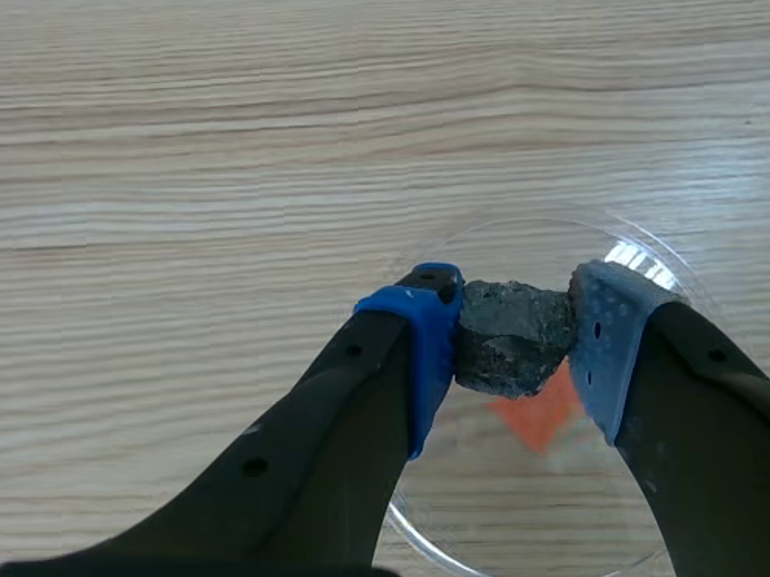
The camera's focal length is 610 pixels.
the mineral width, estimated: 1.0 inches.
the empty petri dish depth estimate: 5.7 inches.
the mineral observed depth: 5.4 inches.
